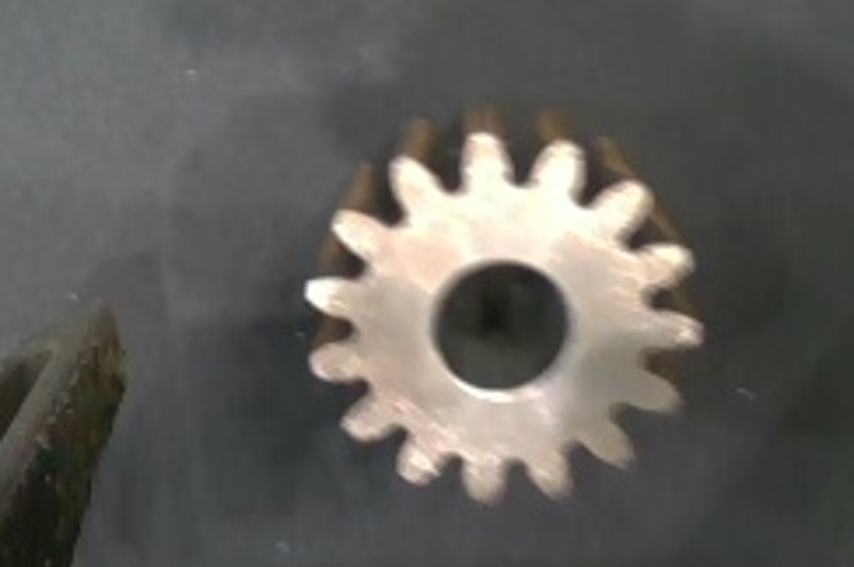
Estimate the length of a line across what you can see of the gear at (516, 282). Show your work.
True size ~ 3.8 cm
Edge pixels: (450, 462), (569, 140)
Size in the image = sqrt((569 - 450)**2 + (462 - 140)**2) = 343 px
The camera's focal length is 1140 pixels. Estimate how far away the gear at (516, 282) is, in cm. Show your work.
Depth = focal length * true size / size in the image = 1140 * 3.8 / 343 = 12.6 cm
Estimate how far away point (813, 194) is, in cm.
14.1
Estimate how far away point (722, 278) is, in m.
0.14
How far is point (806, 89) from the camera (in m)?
0.14
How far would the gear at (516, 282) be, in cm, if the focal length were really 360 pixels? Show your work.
Depth = focal length * true size / size in the image = 360 * 3.8 / 343 = 4.0 cm
